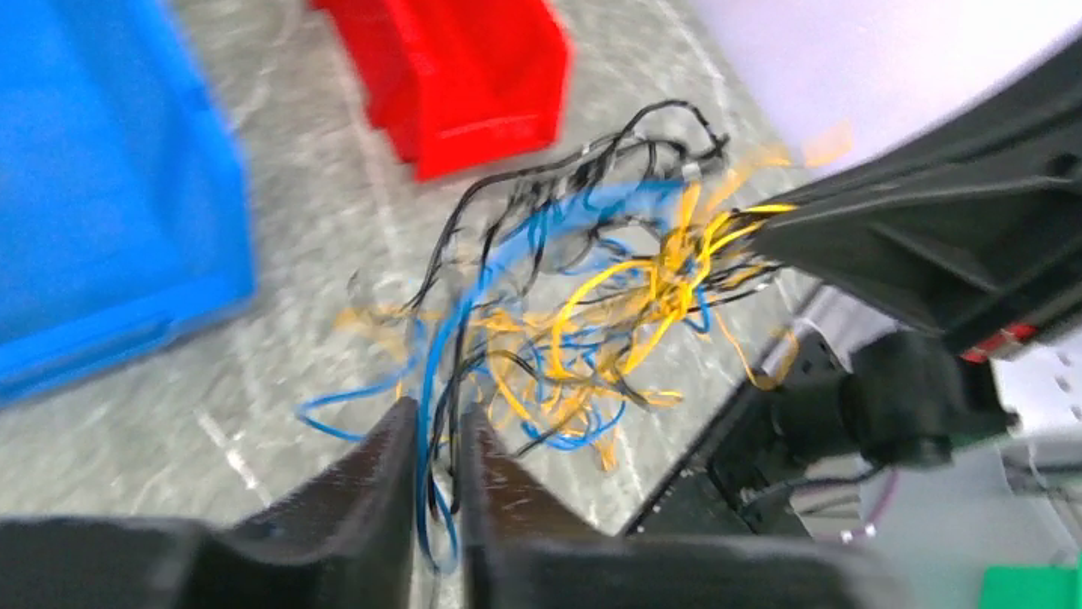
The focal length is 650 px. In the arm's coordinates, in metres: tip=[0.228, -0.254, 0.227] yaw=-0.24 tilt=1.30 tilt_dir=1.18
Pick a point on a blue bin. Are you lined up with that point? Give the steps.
Blue bin: pixel (39, 244)
Where the gripper would land if lowered vertically: (255, 507)
Error right in the picture ≈ -0.118 m
Error up in the picture ≈ 0.114 m
Picture right, in the arm's axes = (cos(yaw), sin(yaw)) = (cos(-0.24), sin(-0.24)) = (0.971, -0.238)
Picture up, in the arm's axes = (-sin(yaw), cos(yaw)) = (0.238, 0.971)
Move = error right · picture right + error up · picture up = -0.118 · (0.971, -0.238) + 0.114 · (0.238, 0.971) = (-0.087, 0.139) m
New position = tip + move = (0.228, -0.254) + (-0.087, 0.139) = (0.141, -0.115) m
Length of the move = √((-0.087)² + 0.139²) = 0.164 m
Lined up (within 0.02 m)? 0.164 ≥ 0.02, so no
